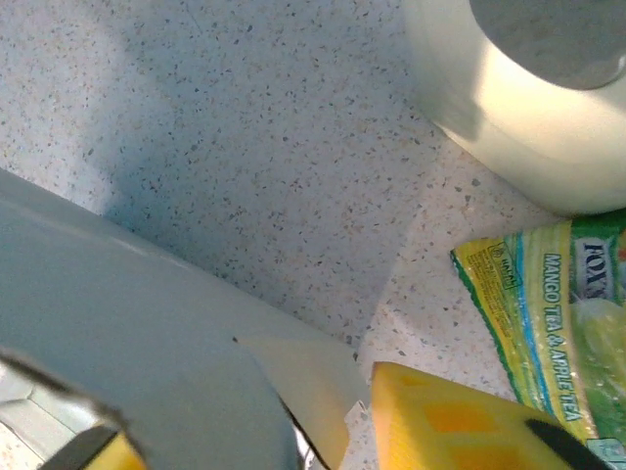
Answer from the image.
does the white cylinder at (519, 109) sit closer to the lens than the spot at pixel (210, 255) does Yes.
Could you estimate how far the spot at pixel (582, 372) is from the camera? It's 0.154 m away.
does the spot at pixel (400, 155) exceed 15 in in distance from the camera No.
